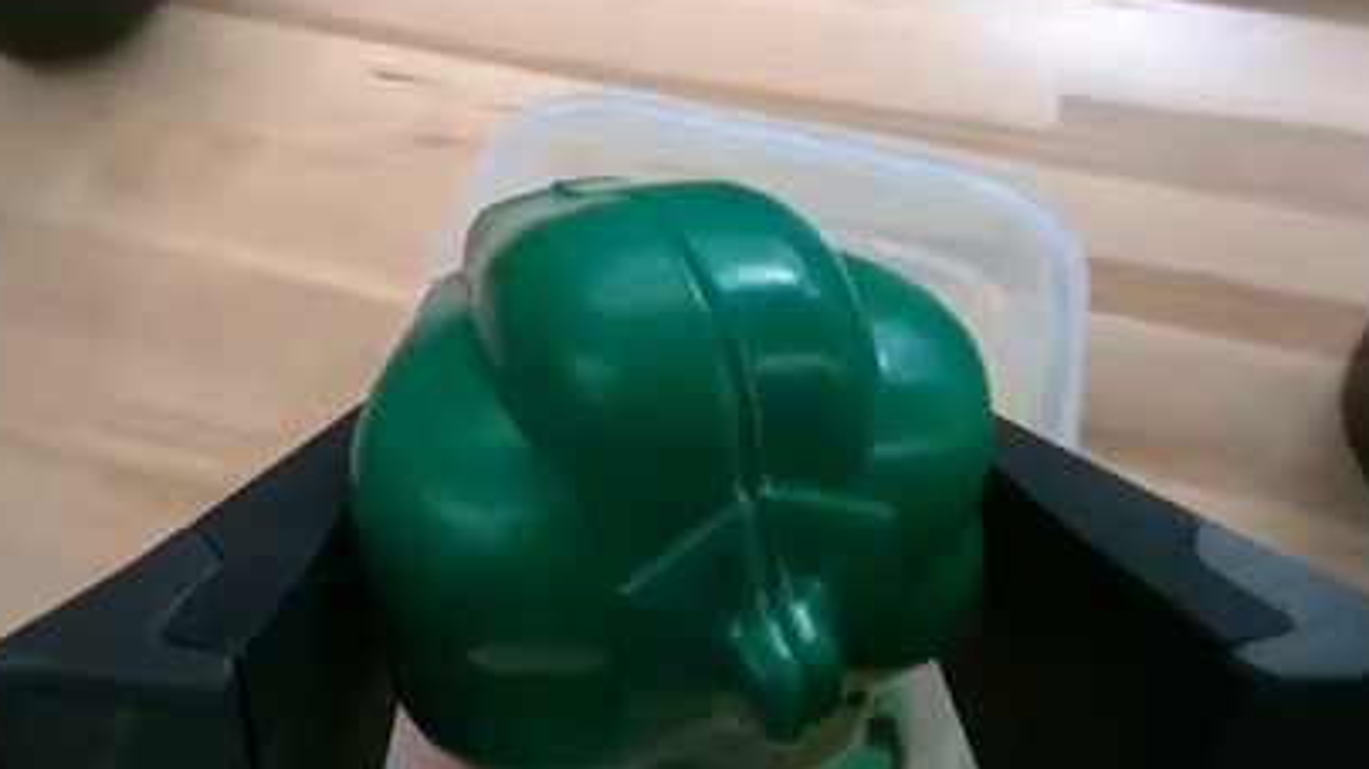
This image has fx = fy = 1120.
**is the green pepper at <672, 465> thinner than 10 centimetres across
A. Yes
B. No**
A. Yes

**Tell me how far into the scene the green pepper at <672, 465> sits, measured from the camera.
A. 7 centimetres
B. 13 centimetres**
A. 7 centimetres

